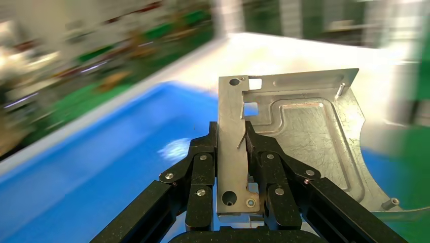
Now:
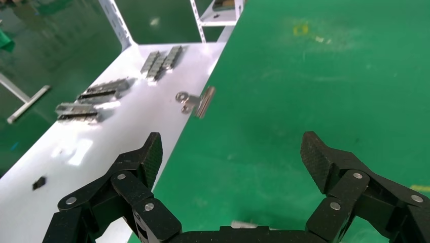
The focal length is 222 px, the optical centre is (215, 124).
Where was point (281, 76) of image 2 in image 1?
out of view
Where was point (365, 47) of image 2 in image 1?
out of view
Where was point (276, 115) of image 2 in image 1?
out of view
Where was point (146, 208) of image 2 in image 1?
on the gripper
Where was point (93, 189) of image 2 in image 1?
on the gripper
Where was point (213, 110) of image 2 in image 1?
out of view
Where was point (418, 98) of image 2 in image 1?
out of view
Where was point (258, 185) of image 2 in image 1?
out of view
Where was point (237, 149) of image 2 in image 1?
out of view
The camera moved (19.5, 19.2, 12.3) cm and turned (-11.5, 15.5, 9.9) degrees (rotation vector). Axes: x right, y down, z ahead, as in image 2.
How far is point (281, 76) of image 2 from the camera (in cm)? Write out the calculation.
Match in image 1: out of view, so can't triangulate
Depth ≈ 40.3 cm
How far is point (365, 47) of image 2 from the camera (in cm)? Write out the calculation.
Match in image 1: out of view, so can't triangulate
Depth ≈ 41.2 cm
